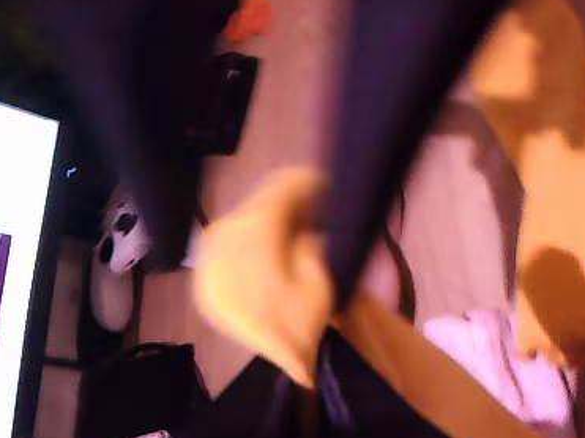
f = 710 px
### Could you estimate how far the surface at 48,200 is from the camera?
22.4 inches

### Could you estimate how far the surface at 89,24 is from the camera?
5.1 inches

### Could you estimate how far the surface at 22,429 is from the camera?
20.0 inches

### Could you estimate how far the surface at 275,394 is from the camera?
4.1 inches

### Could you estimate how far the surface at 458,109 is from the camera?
17.1 inches

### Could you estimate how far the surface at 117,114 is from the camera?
5.4 inches

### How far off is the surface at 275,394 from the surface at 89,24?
2.9 inches

